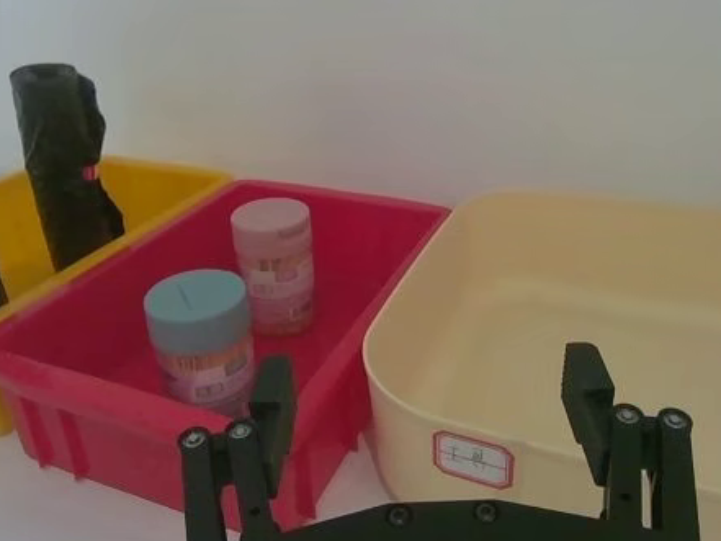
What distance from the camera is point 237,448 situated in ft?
0.484

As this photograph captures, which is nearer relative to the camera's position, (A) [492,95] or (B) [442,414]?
(B) [442,414]

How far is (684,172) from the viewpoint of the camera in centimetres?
43.8

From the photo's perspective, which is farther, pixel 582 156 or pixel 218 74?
pixel 218 74

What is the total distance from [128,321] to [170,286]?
0.287 ft

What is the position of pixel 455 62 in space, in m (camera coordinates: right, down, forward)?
(0.071, -0.155, 0.468)

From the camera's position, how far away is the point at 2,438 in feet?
1.185

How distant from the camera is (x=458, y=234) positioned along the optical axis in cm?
42.3

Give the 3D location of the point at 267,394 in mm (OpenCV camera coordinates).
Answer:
(-23, 30, 162)

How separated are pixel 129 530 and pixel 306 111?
0.342 m

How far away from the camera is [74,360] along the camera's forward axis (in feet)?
1.205

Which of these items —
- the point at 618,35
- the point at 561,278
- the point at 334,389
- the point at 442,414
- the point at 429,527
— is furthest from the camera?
the point at 561,278

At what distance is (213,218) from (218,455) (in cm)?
33.1

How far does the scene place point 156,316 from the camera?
12.18 inches

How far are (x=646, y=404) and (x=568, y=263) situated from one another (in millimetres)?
123

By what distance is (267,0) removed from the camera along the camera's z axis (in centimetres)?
50.1

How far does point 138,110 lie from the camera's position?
1.963 ft

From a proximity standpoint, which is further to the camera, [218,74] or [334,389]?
[218,74]

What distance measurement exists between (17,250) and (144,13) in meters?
0.222

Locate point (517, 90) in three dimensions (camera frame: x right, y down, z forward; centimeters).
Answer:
(11.6, -13.3, 46.0)

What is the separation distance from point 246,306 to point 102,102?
381mm

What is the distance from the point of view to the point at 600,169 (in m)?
0.463

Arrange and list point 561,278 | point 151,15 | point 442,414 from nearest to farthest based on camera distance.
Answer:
point 442,414 → point 561,278 → point 151,15
